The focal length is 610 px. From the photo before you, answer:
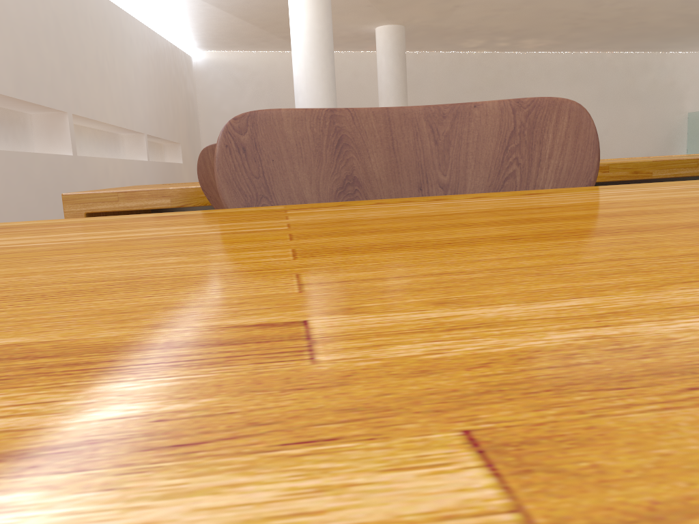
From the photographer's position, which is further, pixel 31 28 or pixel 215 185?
pixel 31 28

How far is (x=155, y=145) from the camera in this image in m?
7.47

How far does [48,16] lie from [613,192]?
12.8 feet

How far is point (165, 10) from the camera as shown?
24.4 feet

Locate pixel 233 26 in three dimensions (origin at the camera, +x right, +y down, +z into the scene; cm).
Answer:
(-160, -324, 831)

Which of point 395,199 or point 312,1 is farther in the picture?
point 312,1

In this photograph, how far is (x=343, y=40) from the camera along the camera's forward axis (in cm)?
946

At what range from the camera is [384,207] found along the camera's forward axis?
374 millimetres

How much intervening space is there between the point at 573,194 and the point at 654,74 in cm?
1230

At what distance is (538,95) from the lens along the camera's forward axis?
35.3 feet

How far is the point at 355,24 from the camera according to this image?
8500 mm

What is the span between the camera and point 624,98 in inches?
431

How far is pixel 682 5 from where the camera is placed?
8014mm

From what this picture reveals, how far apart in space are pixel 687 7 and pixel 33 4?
8.13 metres

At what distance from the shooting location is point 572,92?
10805 mm

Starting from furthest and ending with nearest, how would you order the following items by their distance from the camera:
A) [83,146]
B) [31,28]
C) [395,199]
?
[83,146], [31,28], [395,199]

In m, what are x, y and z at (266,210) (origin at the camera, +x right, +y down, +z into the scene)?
(-0.06, -0.03, 0.40)

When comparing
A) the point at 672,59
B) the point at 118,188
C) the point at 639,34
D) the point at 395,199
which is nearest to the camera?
the point at 395,199

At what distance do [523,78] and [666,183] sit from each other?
436 inches

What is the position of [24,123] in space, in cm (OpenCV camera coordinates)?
(-193, -83, 360)

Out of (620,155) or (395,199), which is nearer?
(395,199)

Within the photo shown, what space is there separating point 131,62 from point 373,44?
5.14 m

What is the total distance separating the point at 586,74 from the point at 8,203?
10.3m
